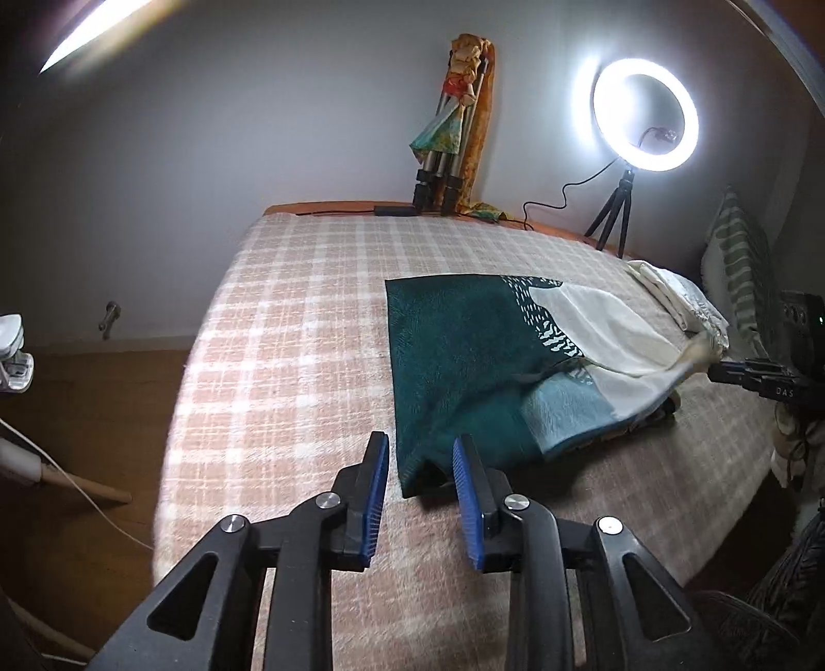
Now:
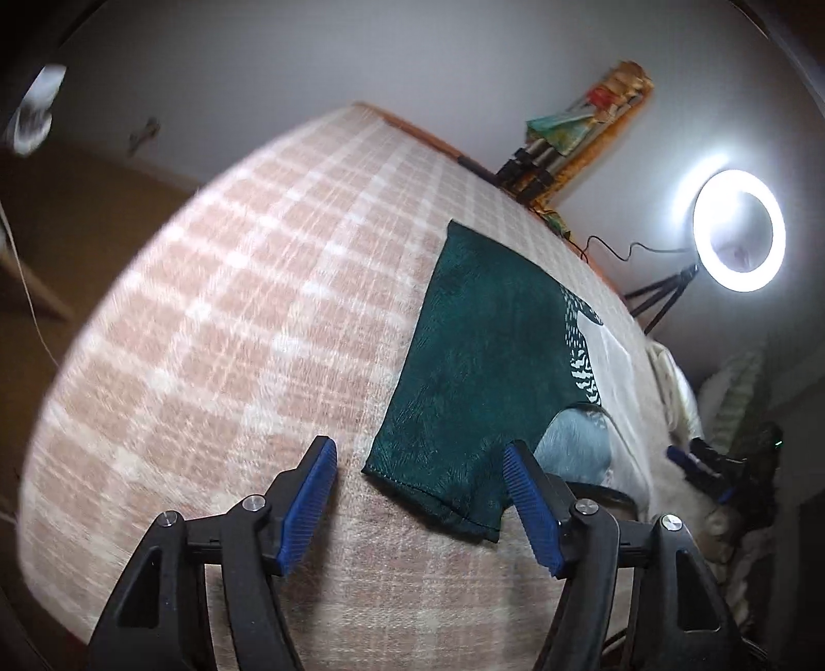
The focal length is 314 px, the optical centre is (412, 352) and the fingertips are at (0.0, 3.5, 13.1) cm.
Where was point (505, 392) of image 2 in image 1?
[481, 399]
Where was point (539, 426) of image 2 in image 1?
[524, 407]
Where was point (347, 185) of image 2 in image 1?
[292, 299]
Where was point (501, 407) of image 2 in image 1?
[483, 412]
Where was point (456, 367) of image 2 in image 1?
[432, 403]
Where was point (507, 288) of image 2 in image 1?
[453, 311]
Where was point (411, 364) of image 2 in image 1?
[400, 418]
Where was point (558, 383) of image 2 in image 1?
[531, 363]
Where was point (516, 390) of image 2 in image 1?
[493, 390]
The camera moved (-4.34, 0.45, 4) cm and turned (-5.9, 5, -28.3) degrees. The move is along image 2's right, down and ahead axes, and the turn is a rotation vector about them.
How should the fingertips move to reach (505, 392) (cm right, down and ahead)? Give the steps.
Match in image 1: (481, 399)
Lens distortion: small
With the camera's turn undone = (481, 399) rotated by (5.9, -5, 28.3) degrees = (431, 387)
Shift in x = 431 - 505 = -74 px
Pixels from centre = 431 - 412 = 19 px
Depth = (focal length × move right - pixels from centre × move ahead) / shift = (314 × (-4.34) - 19 × 4) / (-74) = (-1362.76 - 76) / (-74) = -1438.76 / (-74) = 19.4 cm
Right of the camera ≈ 6.0 cm
Down from the camera ≈ 2.5 cm
Offset = (right, down, depth) - fingertips = (6.0, 2.5, 19.4) - (0.0, 3.5, 13.1) = (6.0, -1.0, 6.3) cm
If I closed now, would that point be between the fingertips? no
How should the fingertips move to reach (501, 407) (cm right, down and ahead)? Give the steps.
Match in image 1: (483, 412)
Lens distortion: small
With the camera's turn undone = (483, 412) rotated by (5.9, -5, 28.3) degrees = (427, 399)
Shift in x = 427 - 501 = -74 px
Pixels from centre = 427 - 412 = 15 px
Depth = (focal length × move right - pixels from centre × move ahead) / shift = (314 × (-4.34) - 15 × 4) / (-74) = (-1362.76 - 60) / (-74) = -1422.76 / (-74) = 19.2 cm
Right of the camera ≈ 5.7 cm
Down from the camera ≈ 3.5 cm
Offset = (right, down, depth) - fingertips = (5.7, 3.5, 19.2) - (0.0, 3.5, 13.1) = (5.7, 0.0, 6.1) cm
If I closed now, would that point be between the fingertips? no
